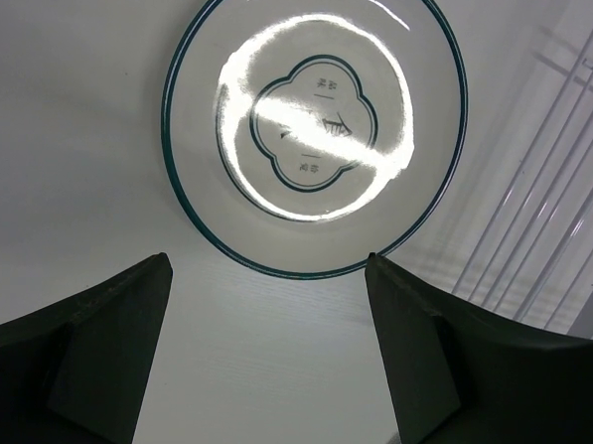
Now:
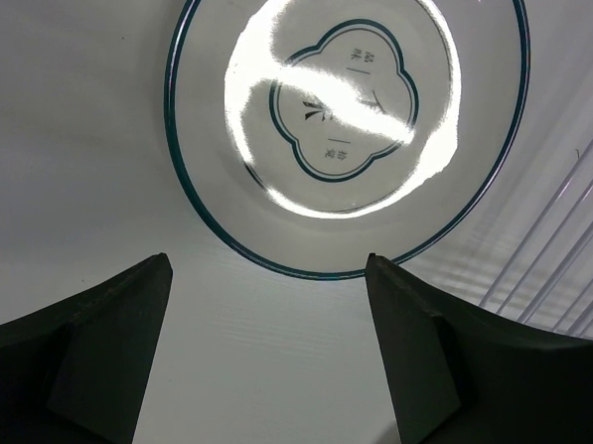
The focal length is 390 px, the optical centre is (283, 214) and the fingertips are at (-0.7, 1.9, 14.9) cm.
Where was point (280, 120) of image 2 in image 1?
[259, 139]
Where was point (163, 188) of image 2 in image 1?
[158, 197]
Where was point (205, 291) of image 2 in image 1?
[196, 292]
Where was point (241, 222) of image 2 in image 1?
[228, 227]
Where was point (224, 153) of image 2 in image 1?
[213, 167]
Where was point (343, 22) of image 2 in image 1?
[309, 57]
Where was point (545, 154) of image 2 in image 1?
[492, 164]
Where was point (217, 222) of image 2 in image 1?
[206, 227]
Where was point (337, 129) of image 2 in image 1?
[308, 146]
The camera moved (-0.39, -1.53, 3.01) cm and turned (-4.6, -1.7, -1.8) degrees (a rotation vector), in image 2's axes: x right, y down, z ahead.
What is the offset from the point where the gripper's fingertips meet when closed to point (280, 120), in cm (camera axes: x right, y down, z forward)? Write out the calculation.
Match in image 1: (259, 139)
Lens distortion: small
Corrected for the turn = (259, 139) rotated by (4.6, 1.7, 1.8) degrees = (273, 106)
Shift in y = 106 - 120 = -14 px
Pixels from centre = 106 - 214 = -108 px
Depth = (focal length * move down - pixels from centre * move ahead) / shift = (390 * (-1.53) - (-108) * 3.01) / (-14) = (-596.7 - (-325.08)) / (-14) = -271.62 / (-14) = 19.4 cm
Right of the camera = (x - centre x) * depth / focal length = (280 - 283) * 19.4 / 390 = -0.1 cm
Down from the camera = (y - centre y) * depth / focal length = (120 - 214) * 19.4 / 390 = -4.7 cm
From the fingertips = (right, down, depth) - fingertips = (-0.1, -4.7, 19.4) - (-0.7, 1.9, 14.9) = (0.6, -6.6, 4.5) cm
Would the fingertips close on that exact spot? no
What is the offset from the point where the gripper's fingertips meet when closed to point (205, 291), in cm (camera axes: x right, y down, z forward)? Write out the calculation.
Match in image 1: (196, 292)
Lens distortion: small
Corrected for the turn = (196, 292) rotated by (4.6, 1.7, 1.8) degrees = (207, 257)
Shift in y = 257 - 291 = -34 px
Pixels from centre = 257 - 214 = 43 px
Depth = (focal length * move down - pixels from centre * move ahead) / shift = (390 * (-1.53) - 43 * 3.01) / (-34) = (-596.7 - 129.43) / (-34) = -726.13 / (-34) = 21.4 cm
Right of the camera = (x - centre x) * depth / focal length = (205 - 283) * 21.4 / 390 = -4.3 cm
Down from the camera = (y - centre y) * depth / focal length = (291 - 214) * 21.4 / 390 = 4.2 cm
From the fingertips = (right, down, depth) - fingertips = (-4.3, 4.2, 21.4) - (-0.7, 1.9, 14.9) = (-3.6, 2.3, 6.5) cm
Would the fingertips close on that exact spot? no
